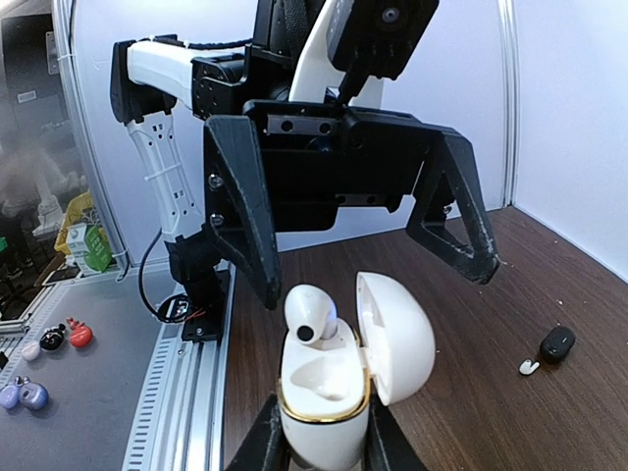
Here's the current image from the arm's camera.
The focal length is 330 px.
Question: Ignore everything else; how wide is the white earbud at (x=310, y=308)? Reply in plain English.
Answer: 1.5 centimetres or so.

Question: depth of the charging case at (x=324, y=388)
Reply in plain English.
Answer: Its depth is about 7.5 centimetres.

Question: Using depth, how far is the charging case at (x=324, y=388) from the white earbud at (x=310, y=308)? Reply in plain English.
Answer: About 2.4 centimetres, straight-line.

